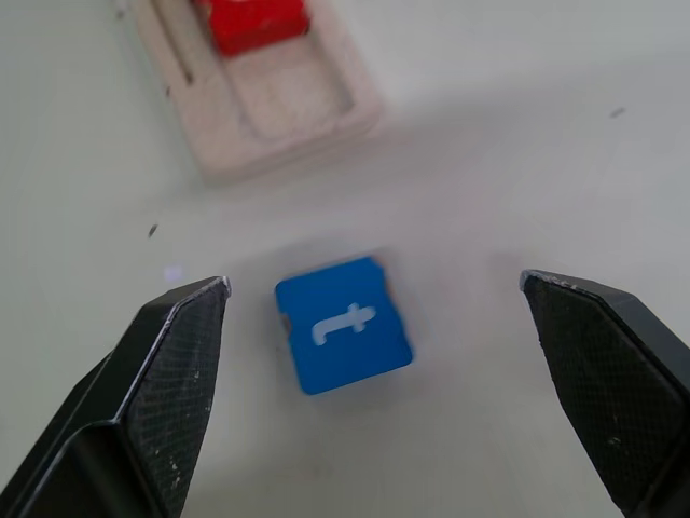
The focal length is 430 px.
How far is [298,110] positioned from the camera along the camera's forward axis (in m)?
0.12

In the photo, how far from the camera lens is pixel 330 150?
123 millimetres

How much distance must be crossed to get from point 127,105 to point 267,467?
10.7 cm

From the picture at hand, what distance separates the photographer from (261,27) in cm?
12.6

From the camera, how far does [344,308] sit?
10.5 cm

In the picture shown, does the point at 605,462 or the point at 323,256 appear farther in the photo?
the point at 323,256

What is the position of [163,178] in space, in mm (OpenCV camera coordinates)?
(-49, -22, 119)

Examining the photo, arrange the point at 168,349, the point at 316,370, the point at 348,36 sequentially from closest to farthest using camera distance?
the point at 168,349 < the point at 316,370 < the point at 348,36

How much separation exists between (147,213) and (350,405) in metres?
0.07

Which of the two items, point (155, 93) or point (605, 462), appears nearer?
point (605, 462)

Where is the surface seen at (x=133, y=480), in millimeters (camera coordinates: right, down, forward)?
(-29, 31, 59)

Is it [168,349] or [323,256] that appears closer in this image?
[168,349]

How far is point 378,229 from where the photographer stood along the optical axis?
11.9cm

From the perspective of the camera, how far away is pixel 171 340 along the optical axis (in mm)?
69

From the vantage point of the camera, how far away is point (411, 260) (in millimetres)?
116

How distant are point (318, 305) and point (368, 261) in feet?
0.06

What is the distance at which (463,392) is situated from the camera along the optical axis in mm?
102

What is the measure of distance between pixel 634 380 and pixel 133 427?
7.4 cm

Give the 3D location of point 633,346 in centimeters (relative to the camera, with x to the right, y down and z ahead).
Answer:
(4.5, 1.4, 6.5)

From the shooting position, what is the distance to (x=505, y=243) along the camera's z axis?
0.382ft

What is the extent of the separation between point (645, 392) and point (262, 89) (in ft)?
0.38

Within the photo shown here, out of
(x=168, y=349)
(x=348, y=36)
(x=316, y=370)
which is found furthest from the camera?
(x=348, y=36)
